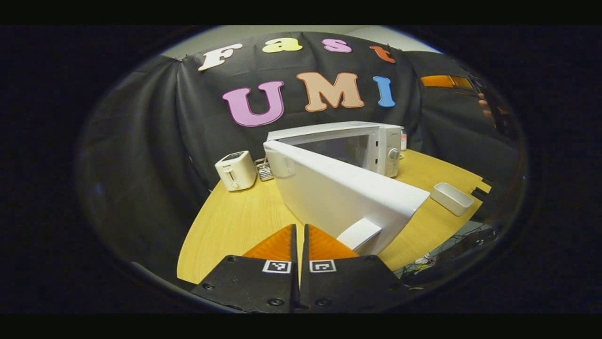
As far as I can tell, point (246, 187) is twenty-three inches from the camera.
From the lens, point (272, 265) is about three inches away.
The vector from point (258, 161) to point (356, 112) has a length of twenty-four inches.
The picture puts point (275, 199) at a depth of twenty inches.
A straight line from point (246, 187) to point (210, 177) would be thirteen inches long.
The range from the camera to point (356, 112) is twenty-nine inches.
